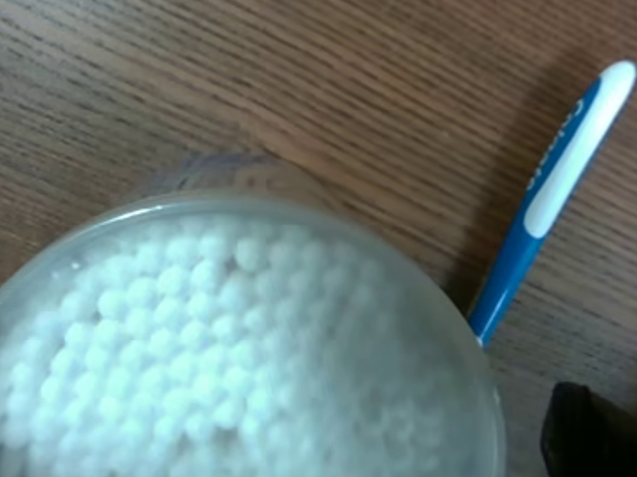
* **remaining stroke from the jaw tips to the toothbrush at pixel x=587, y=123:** 7 cm
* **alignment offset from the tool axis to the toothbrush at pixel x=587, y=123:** 8 cm right, 3 cm up
